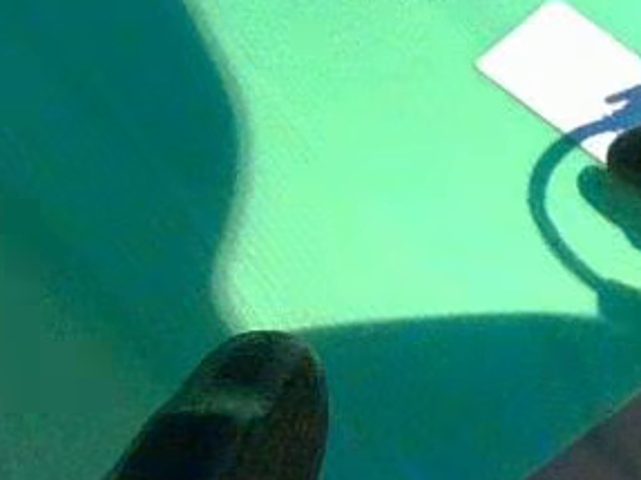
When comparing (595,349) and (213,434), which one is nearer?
(213,434)

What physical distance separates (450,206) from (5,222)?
126mm

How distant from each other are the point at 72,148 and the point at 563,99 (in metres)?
0.156

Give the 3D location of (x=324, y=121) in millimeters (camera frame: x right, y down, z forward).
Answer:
(2, -36, 291)

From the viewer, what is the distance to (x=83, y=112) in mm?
286

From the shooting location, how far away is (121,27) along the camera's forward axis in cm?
30.2

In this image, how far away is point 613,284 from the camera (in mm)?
273

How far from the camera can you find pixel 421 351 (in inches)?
10.18

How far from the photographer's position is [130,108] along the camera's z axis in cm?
28.8

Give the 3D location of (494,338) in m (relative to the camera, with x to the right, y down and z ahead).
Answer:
(0.052, 0.029, 0.262)

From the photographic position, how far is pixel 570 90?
30.4 centimetres

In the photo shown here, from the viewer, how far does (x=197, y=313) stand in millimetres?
258

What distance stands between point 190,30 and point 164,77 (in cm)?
2.0

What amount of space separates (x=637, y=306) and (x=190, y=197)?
0.139 metres

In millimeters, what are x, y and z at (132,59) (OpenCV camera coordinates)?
(-56, -55, 297)

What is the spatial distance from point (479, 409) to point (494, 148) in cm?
8.8

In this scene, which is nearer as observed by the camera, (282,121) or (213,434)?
(213,434)

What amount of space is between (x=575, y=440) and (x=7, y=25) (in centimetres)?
21.3

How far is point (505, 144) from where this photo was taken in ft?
0.960

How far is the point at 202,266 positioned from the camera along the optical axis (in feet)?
0.868
